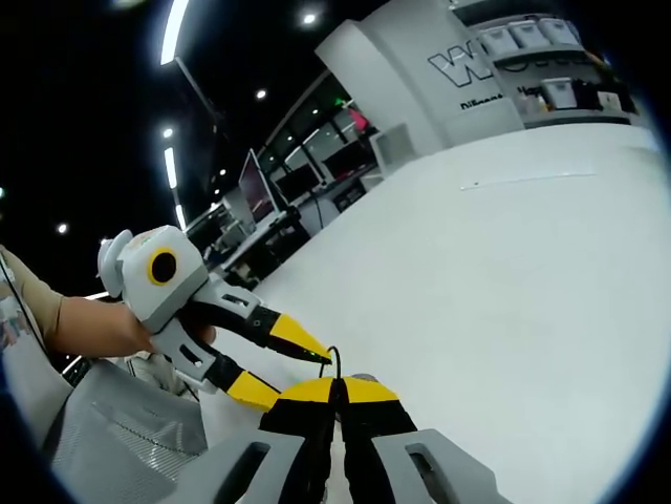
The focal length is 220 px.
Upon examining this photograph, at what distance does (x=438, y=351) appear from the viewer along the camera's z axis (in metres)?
0.15

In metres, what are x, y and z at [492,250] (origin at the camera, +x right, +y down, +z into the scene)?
(0.168, -0.017, 0.200)

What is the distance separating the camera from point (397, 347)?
177 mm

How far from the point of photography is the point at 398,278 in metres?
0.26

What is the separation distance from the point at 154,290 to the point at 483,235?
330mm

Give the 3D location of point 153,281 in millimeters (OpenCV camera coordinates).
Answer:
(-128, 11, 115)

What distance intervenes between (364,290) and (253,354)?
0.19 m

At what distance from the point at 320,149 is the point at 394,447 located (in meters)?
4.12

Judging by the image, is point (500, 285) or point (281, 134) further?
point (281, 134)

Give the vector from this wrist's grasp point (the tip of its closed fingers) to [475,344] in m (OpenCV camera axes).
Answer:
(0.097, -0.004, 0.008)

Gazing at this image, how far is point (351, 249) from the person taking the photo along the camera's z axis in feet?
1.39

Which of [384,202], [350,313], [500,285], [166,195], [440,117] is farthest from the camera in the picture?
[166,195]

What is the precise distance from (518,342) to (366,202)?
66.0 centimetres

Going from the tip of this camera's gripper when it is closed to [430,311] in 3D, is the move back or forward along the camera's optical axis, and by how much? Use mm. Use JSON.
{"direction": "forward", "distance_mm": 64}

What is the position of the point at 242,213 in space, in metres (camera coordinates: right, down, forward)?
(-2.171, -1.199, 4.632)

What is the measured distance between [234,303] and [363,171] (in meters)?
2.13

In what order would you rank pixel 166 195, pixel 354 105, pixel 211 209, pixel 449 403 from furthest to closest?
pixel 211 209 > pixel 166 195 > pixel 354 105 > pixel 449 403

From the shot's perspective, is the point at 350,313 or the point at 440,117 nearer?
the point at 350,313

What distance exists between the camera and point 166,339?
0.12 m

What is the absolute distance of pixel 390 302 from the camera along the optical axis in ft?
0.76

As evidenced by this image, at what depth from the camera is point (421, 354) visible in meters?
0.16

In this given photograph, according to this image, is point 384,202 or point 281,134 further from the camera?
point 281,134

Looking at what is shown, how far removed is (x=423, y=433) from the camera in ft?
0.17

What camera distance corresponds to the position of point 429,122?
1686 millimetres

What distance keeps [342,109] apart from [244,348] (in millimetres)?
3584

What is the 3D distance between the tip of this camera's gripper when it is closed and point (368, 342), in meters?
0.08

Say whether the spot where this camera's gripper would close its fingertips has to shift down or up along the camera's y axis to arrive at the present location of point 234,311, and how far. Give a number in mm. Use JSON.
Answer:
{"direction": "up", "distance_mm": 27}
